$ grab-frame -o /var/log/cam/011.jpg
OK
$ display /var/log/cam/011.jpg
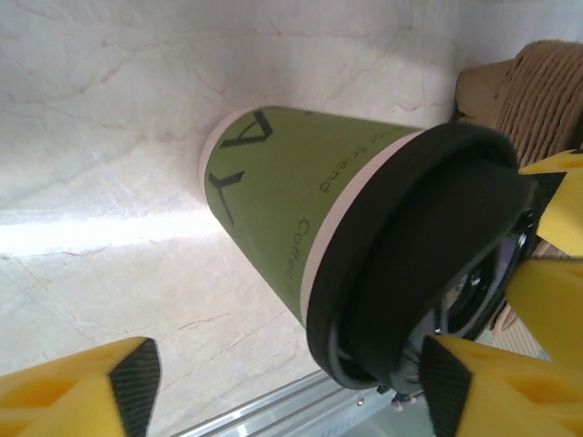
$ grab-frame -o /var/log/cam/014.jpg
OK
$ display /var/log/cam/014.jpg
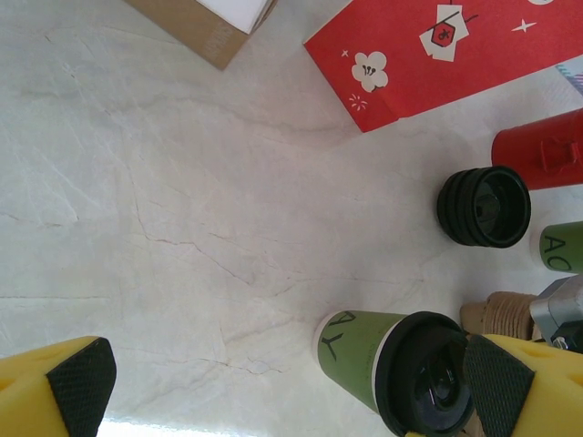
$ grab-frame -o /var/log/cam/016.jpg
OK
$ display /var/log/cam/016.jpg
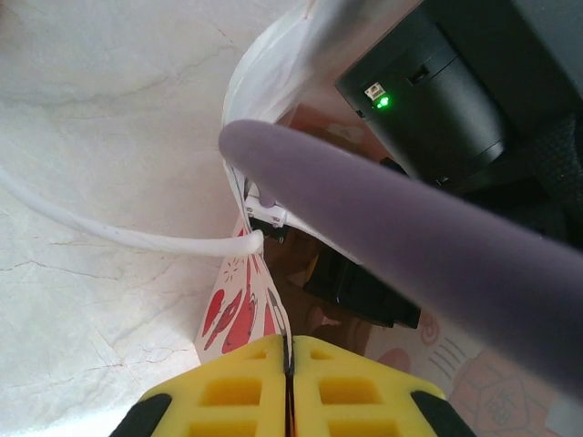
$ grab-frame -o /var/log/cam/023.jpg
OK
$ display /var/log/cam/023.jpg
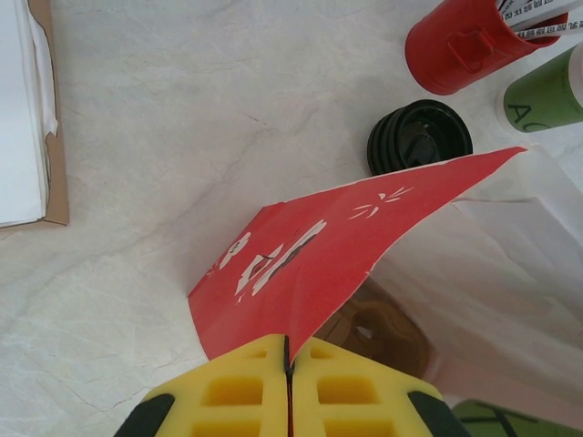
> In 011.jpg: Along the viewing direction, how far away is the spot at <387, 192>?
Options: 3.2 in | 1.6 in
3.2 in
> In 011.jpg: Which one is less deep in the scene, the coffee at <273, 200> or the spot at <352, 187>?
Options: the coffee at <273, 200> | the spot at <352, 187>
the spot at <352, 187>
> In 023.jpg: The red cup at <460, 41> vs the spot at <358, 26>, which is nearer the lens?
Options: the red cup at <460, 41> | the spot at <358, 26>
the red cup at <460, 41>
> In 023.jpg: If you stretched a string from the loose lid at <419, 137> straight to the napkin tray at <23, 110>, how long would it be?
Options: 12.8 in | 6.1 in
12.8 in
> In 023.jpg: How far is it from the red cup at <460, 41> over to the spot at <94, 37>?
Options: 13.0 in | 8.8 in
13.0 in
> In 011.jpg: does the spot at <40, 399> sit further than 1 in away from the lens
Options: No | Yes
Yes
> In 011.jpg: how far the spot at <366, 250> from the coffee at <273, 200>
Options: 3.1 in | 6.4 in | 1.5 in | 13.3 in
1.5 in
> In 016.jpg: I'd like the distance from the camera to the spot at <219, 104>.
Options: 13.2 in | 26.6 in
13.2 in
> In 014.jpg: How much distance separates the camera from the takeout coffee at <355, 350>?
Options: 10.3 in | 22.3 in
10.3 in
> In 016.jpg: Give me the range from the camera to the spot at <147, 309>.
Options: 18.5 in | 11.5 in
11.5 in
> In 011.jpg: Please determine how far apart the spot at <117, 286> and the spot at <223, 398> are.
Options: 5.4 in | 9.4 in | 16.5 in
5.4 in
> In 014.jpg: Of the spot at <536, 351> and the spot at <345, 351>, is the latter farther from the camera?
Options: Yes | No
Yes
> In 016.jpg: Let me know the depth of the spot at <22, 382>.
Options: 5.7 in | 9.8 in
9.8 in
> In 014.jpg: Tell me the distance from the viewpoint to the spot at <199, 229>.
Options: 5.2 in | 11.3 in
11.3 in
